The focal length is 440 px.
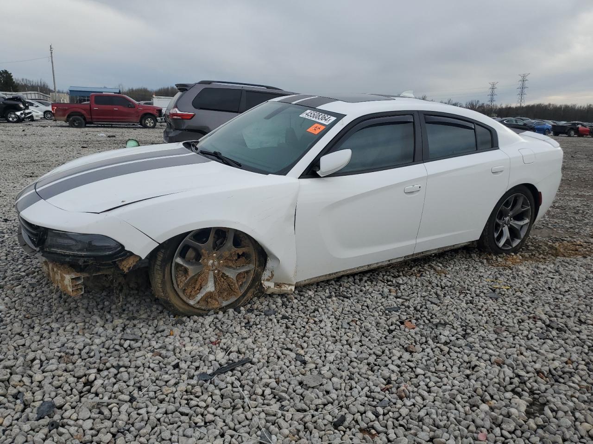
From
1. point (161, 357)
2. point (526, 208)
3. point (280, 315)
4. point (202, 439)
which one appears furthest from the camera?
point (526, 208)

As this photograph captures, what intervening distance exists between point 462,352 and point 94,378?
7.54 feet

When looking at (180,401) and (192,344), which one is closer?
(180,401)

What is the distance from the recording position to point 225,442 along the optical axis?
2.11 m

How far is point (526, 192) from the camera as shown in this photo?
4520 millimetres

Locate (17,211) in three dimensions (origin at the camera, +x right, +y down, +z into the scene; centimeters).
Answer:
(-191, -7, 301)

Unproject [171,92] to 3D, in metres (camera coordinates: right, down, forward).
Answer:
(-21.32, -22.10, 74.69)

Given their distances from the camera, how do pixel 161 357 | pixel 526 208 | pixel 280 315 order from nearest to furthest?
pixel 161 357 < pixel 280 315 < pixel 526 208

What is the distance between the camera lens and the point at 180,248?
2.88m

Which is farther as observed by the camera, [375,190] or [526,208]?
[526,208]

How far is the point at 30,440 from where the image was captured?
2025 mm

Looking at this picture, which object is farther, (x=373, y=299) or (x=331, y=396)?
(x=373, y=299)

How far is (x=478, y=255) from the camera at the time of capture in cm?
467

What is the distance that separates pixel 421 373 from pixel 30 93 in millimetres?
70349

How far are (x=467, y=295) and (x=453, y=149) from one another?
1319mm

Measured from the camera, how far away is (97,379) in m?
2.45

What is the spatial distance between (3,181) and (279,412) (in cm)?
730

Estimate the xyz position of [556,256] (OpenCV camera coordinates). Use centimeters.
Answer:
(283, 38, 479)

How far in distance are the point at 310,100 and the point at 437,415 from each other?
8.96 feet

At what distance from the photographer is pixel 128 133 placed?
18469 millimetres

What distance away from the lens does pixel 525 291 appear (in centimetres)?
390

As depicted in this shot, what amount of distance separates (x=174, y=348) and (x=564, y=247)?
4536 mm

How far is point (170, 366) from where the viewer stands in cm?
261
